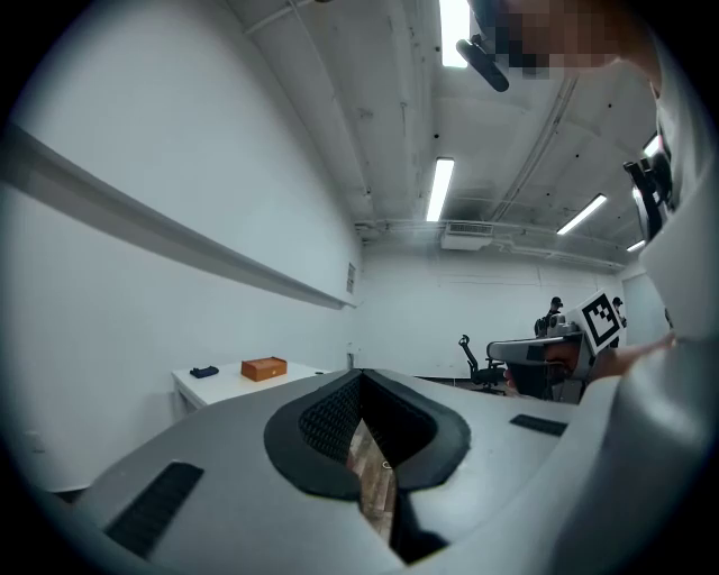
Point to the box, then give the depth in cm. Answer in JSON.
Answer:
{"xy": [264, 366], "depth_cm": 82.4}

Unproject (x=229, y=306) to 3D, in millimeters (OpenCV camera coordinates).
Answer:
(-949, 138, 1047)

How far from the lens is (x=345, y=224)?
288.4 cm

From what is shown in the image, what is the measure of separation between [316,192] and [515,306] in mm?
4547

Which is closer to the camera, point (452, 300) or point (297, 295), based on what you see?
point (297, 295)

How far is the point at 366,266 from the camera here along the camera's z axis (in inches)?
157.41

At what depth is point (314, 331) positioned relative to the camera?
7.421 ft

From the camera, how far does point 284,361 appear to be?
100.3 centimetres

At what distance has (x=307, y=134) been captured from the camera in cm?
148.9

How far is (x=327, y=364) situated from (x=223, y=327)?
79.28 inches

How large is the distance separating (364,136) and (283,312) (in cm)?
235.7

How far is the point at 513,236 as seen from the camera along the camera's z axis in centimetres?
290.3

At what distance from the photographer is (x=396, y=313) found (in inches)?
142.11

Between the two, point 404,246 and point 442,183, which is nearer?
point 442,183

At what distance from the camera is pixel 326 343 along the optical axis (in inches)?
102.95

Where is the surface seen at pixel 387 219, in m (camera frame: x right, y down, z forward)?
(0.509, -1.297, 3.084)

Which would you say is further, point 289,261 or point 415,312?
point 415,312

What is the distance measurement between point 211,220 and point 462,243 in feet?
12.973
